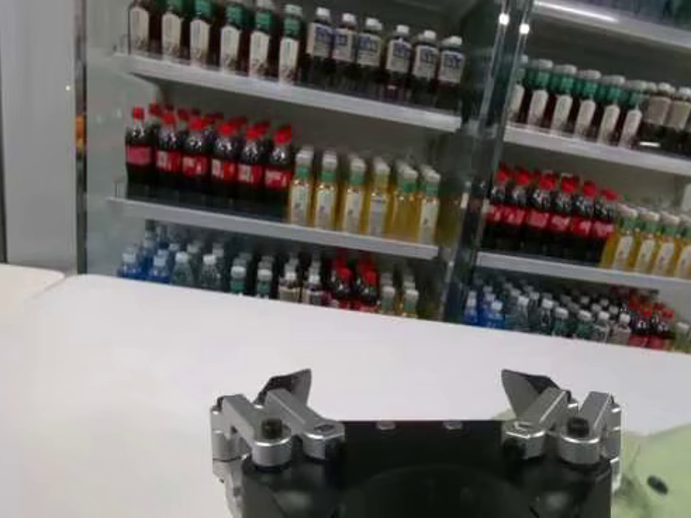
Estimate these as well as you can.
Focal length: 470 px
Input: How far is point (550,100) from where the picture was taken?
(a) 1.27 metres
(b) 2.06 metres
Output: (a) 1.27 metres
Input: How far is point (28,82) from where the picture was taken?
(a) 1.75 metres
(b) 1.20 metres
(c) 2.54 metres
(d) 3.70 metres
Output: (a) 1.75 metres
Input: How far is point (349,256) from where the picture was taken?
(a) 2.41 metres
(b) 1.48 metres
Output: (b) 1.48 metres
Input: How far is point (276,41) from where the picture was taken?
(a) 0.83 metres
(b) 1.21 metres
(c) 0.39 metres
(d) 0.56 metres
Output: (b) 1.21 metres
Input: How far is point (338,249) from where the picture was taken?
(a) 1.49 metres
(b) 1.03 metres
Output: (a) 1.49 metres
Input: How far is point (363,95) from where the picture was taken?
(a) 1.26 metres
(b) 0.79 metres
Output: (a) 1.26 metres
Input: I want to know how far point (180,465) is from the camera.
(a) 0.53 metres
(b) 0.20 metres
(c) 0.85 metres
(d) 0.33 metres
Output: (d) 0.33 metres
